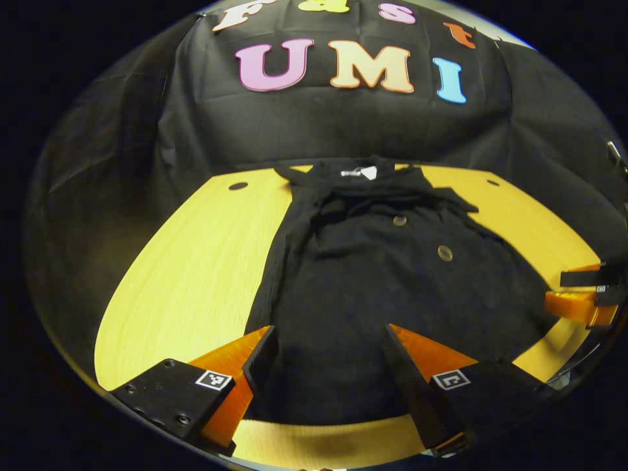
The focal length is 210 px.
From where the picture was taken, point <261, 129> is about 67.5 centimetres away.
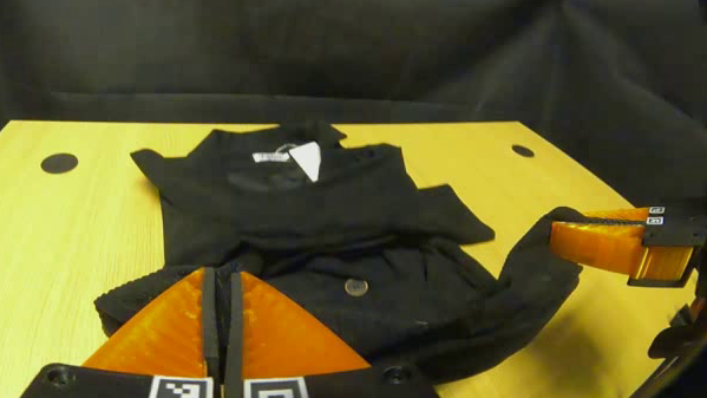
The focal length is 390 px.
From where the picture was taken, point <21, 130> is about 38.6 centimetres away.
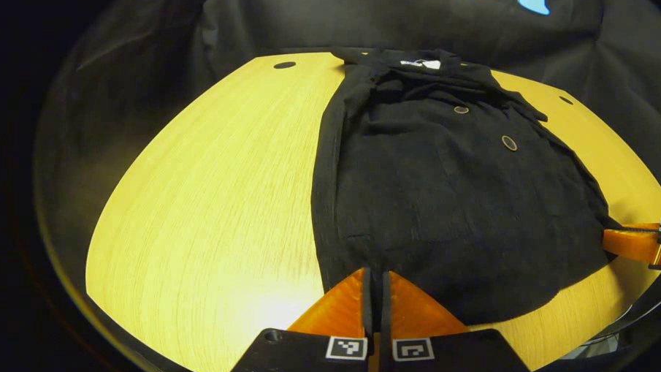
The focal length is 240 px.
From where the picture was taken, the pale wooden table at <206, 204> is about 18.8 centimetres away.
